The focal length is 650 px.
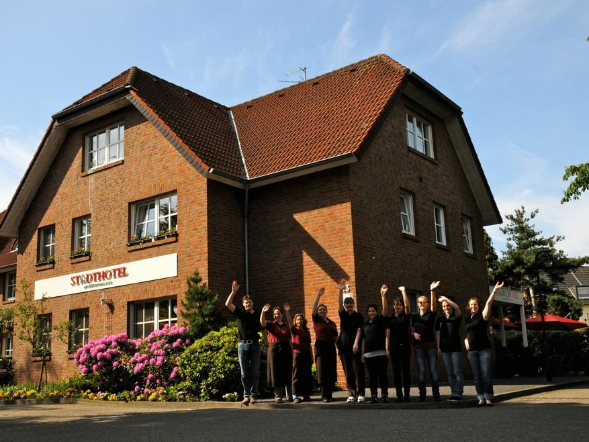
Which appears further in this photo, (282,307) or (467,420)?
(282,307)

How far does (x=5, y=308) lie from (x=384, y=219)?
14.6 m

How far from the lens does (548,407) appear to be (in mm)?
10147

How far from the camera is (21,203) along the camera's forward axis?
2087 cm

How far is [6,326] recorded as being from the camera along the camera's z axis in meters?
23.2

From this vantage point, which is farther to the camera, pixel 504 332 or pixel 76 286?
pixel 504 332

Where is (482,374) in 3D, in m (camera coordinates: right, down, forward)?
(3.03, 2.47, 10.50)

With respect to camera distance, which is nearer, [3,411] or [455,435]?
[455,435]

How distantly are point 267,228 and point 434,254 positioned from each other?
5.26 m

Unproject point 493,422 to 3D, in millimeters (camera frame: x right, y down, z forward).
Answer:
(2475, 2504, 8082)

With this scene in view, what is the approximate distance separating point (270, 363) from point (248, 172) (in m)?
6.78

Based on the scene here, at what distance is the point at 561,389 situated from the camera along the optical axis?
15.0 meters

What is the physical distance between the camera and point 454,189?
2079 cm

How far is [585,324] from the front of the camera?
27.0 meters

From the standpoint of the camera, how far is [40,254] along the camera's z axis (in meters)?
20.5

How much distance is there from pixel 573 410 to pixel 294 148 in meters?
9.77

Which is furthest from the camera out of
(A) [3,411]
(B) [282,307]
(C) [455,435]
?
(B) [282,307]

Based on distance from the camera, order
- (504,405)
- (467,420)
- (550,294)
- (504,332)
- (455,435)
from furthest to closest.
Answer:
1. (550,294)
2. (504,332)
3. (504,405)
4. (467,420)
5. (455,435)

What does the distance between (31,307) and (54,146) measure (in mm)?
5059

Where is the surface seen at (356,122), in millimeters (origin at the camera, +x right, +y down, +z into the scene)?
(1581, -2518, 16661)

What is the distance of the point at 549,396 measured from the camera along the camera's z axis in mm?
12614

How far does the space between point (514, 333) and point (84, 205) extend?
15.7 metres

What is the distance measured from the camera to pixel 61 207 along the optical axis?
65.5ft
